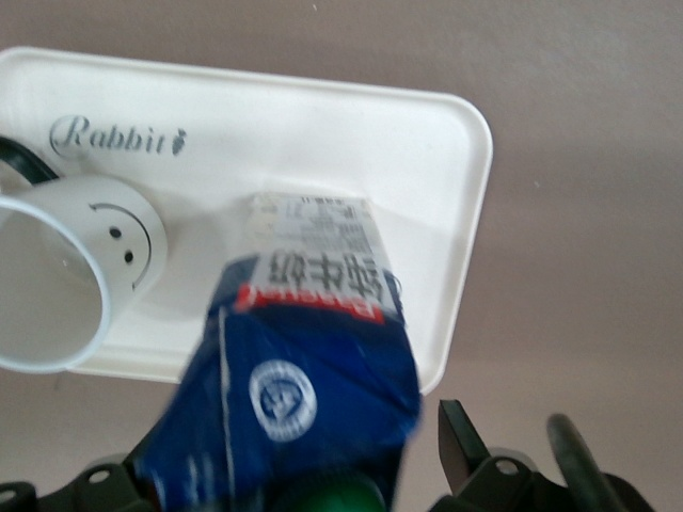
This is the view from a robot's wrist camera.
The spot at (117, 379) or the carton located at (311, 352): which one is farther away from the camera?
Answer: spot at (117, 379)
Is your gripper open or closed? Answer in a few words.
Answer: It looks open.
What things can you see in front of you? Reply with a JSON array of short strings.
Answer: ["white tray", "white cup with a smiley face", "blue and white package", "black gripper fingers", "dark curved object at the left edge", "green object at the bottom edge"]
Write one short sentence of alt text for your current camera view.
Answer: A blue and white package and a white smiley-face cup at a white tray, seen from above a robot gripper.
